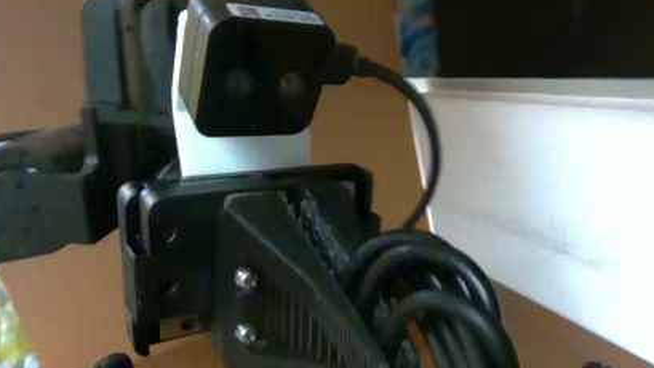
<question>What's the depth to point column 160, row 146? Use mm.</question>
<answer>250 mm</answer>
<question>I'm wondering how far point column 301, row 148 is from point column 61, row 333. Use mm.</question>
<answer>919 mm</answer>
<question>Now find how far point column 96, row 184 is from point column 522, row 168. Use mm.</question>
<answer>741 mm</answer>
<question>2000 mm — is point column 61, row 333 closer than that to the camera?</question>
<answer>Yes</answer>
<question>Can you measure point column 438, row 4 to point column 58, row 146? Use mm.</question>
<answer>891 mm</answer>
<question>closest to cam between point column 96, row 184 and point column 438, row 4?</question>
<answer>Point column 96, row 184</answer>
